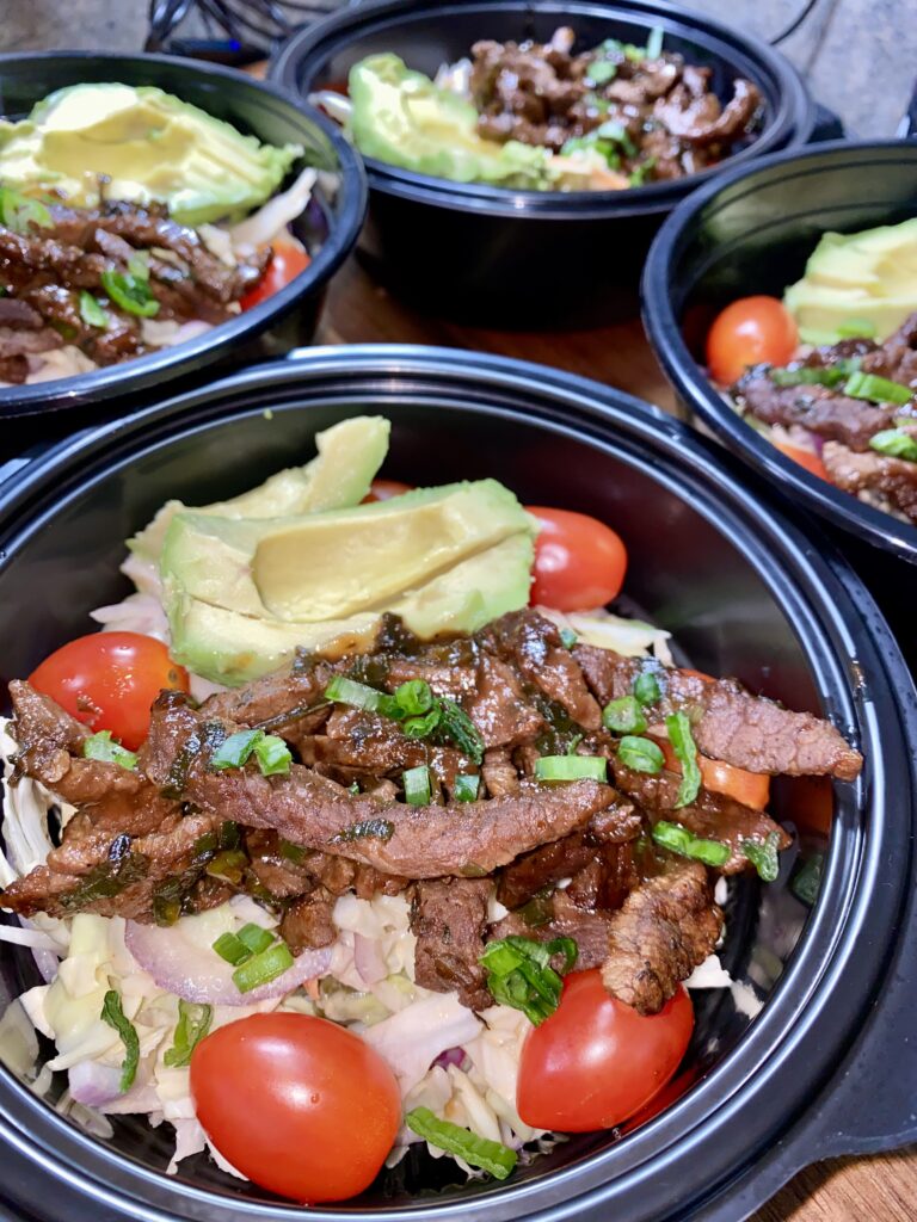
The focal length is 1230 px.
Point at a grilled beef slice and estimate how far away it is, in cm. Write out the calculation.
Pixel: (730, 718)
Edges: (573, 655), (857, 770)
Size in pixels = sqrt((857 - 573)^2 + (770 - 655)^2) = 306 px
Real size ≈ 5.2 cm
Depth = focal length * real size / size in pixels = 1230 * 5.2 / 306 = 20.9 cm
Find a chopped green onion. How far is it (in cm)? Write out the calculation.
Pixel: (462, 1142)
Edges: (406, 1116), (514, 1168)
Size in pixels = sqrt((514 - 406)^2 + (1168 - 1116)^2) = 120 px
Real size ≈ 1.9 cm
Depth = focal length * real size / size in pixels = 1230 * 1.9 / 120 = 19.5 cm
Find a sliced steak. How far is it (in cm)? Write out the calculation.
Pixel: (362, 816)
Edges: (142, 765), (582, 824)
Size in pixels = sqrt((582 - 142)^2 + (824 - 765)^2) = 444 px
Real size ≈ 7.1 cm
Depth = focal length * real size / size in pixels = 1230 * 7.1 / 444 = 19.7 cm
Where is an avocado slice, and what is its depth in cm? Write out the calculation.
Pixel: (277, 641)
Edges: (171, 652), (527, 581)
Size in pixels = sqrt((527 - 171)^2 + (652 - 581)^2) = 363 px
Real size ≈ 6.6 cm
Depth = focal length * real size / size in pixels = 1230 * 6.6 / 363 = 22.4 cm
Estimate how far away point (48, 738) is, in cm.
20.3
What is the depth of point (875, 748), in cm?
19.6
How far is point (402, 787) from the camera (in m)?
0.21
